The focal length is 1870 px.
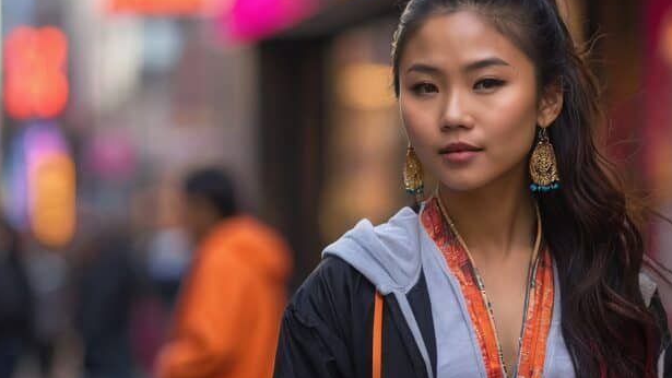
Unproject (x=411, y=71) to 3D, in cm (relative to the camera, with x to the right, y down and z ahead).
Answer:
(13, -20, 315)

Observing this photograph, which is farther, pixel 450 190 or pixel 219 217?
pixel 219 217

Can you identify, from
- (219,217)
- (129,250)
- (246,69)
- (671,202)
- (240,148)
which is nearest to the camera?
(219,217)

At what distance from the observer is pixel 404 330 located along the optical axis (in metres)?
3.06

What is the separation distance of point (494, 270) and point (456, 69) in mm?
373

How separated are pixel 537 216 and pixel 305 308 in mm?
505

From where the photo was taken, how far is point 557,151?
3316 mm

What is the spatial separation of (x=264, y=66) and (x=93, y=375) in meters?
4.25

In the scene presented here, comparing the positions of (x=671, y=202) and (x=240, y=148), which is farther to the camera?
(x=240, y=148)

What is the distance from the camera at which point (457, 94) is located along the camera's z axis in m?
3.10

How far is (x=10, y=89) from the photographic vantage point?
68.2m

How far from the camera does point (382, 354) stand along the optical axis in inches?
120

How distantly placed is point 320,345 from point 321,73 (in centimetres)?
1699

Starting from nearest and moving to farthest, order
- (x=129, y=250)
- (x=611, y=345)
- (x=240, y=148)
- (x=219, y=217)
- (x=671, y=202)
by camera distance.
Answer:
(x=611, y=345), (x=219, y=217), (x=671, y=202), (x=129, y=250), (x=240, y=148)

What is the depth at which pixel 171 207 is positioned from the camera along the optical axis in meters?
37.5

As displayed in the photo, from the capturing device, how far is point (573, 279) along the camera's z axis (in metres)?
3.25

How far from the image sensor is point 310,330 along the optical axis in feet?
10.1

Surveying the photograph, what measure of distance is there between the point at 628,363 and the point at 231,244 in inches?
170

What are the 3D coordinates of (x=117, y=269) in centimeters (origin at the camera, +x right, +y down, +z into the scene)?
(-217, 80, 1857)

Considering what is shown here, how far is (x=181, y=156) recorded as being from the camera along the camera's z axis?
32696 millimetres

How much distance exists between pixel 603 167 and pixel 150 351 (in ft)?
70.2

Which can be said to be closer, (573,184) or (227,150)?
(573,184)

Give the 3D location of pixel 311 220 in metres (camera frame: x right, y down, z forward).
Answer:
(-0.26, 0.34, 20.18)
